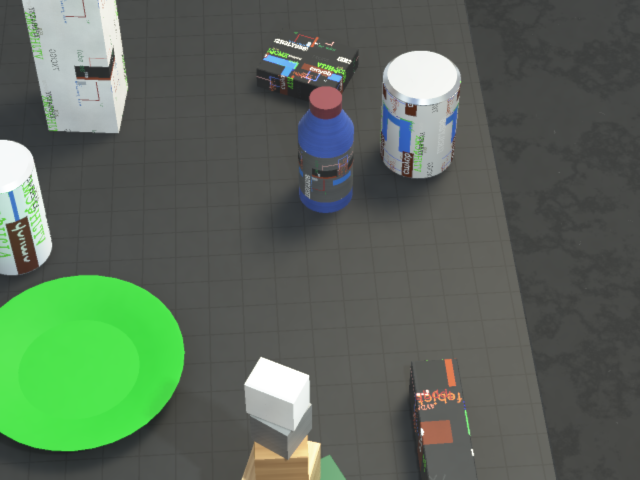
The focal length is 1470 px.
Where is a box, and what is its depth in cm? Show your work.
Location: (305, 65)
Endpoints: (265, 55), (349, 80)
Apparent size = sqrt((349 - 265)^2 + (80 - 55)^2) = 88 px
Physical size: about 9.2 cm
Depth = focal length * physical size / apparent size = 1470 * 9.2 / 88 = 153.7 cm
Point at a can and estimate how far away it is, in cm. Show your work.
Location: (419, 114)
Endpoints: (415, 178), (423, 51)
Apparent size = sqrt((423 - 415)^2 + (178 - 51)^2) = 127 px
Physical size: about 12.6 cm
Depth = focal length * physical size / apparent size = 1470 * 12.6 / 127 = 145.8 cm
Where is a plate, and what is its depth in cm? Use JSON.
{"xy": [85, 362], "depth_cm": 130.8}
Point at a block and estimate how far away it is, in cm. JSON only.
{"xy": [277, 394], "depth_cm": 106.4}
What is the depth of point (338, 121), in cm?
135.2
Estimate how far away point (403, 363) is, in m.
1.31
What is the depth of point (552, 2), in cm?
286.1
